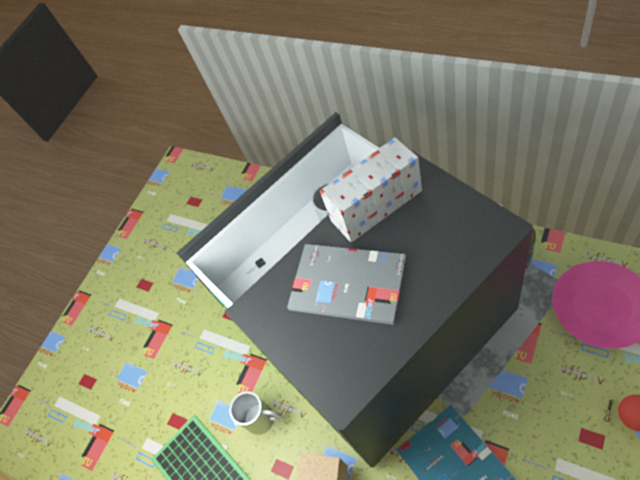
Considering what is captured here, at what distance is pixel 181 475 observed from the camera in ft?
3.970

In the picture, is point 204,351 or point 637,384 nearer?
point 637,384

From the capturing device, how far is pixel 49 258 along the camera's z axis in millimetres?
2518

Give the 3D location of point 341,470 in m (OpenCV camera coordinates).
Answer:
(0.042, 0.451, 1.104)

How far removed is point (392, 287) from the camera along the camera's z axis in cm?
95.2

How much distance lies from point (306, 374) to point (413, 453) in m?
0.368

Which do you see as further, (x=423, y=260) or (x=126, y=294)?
(x=126, y=294)

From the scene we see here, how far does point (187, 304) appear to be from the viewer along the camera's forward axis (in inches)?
56.89

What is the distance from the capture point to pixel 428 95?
58.73 inches

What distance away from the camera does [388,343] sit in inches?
36.01

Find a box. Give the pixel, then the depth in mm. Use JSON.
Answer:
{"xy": [373, 189], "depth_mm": 953}

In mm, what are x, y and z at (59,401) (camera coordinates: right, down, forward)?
(-639, 396, 1385)

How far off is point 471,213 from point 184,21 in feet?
8.868

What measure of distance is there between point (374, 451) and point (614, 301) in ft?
1.988

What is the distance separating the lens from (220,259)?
1.193 metres

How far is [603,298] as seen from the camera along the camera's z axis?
47.82 inches

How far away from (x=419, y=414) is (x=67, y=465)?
811 millimetres

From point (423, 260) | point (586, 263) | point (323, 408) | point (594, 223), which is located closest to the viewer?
point (323, 408)

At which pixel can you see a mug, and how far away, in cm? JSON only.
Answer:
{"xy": [248, 411], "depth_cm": 126.2}
